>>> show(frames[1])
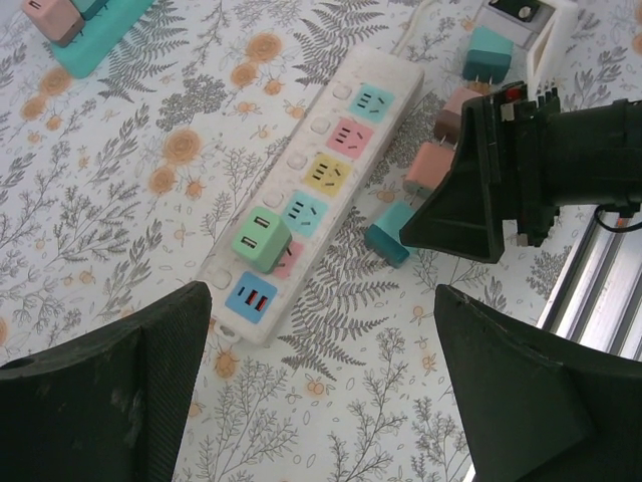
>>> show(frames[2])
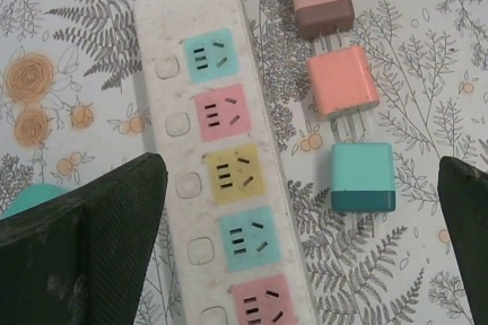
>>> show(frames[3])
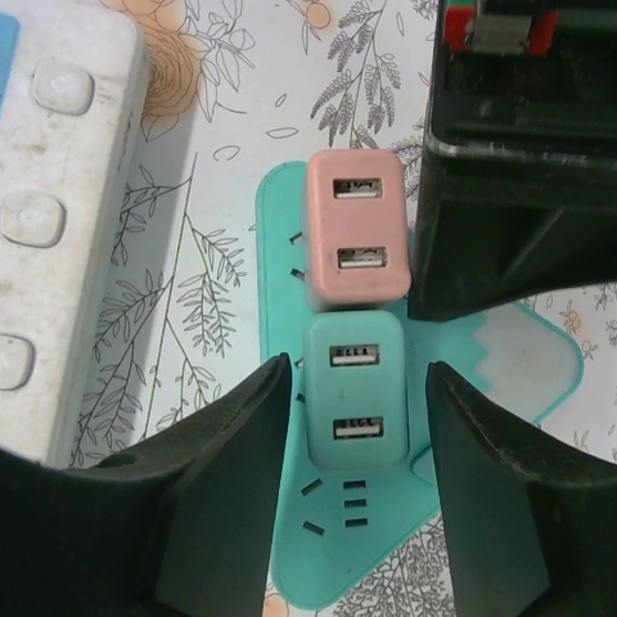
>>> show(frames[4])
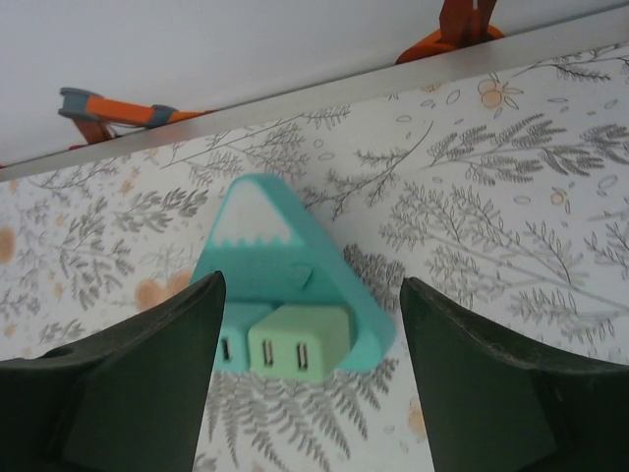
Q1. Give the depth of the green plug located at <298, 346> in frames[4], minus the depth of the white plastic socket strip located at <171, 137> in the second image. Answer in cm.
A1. -12.1 centimetres

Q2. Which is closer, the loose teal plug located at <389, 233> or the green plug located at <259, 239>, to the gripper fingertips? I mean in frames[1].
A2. the green plug

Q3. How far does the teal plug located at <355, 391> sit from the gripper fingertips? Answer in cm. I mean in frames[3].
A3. about 2.3 centimetres

